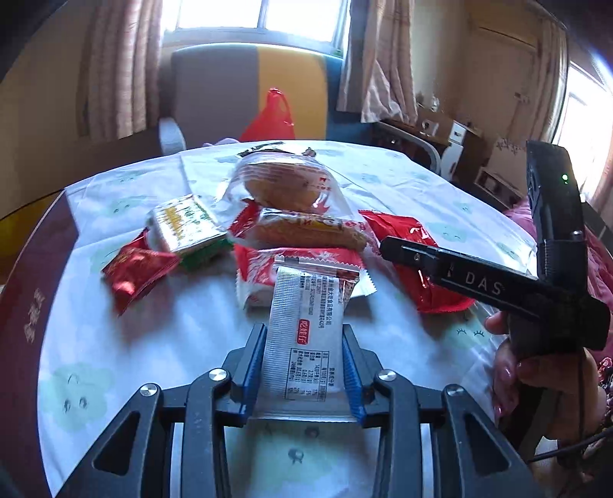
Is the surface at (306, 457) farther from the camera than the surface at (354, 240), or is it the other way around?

the surface at (354, 240)

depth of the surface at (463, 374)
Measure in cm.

~11.8 centimetres

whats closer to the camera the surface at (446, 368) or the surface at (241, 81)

the surface at (446, 368)

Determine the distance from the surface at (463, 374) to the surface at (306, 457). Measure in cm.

~11.4 centimetres

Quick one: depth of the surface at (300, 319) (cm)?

~10.8 centimetres

